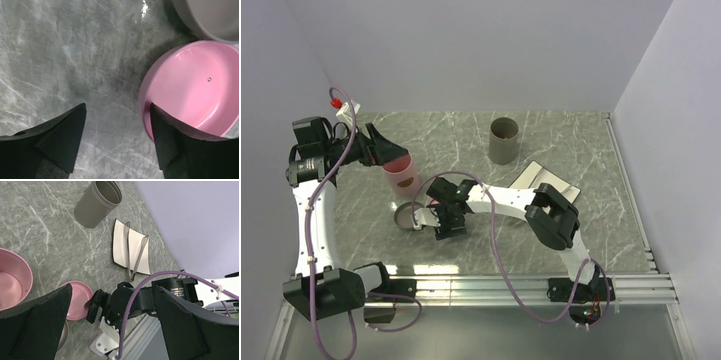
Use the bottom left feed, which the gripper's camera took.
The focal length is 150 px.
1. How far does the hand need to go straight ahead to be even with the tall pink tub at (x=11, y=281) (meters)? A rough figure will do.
0.13m forward.
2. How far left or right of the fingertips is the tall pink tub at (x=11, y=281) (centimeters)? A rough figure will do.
Roughly 27cm to the left.
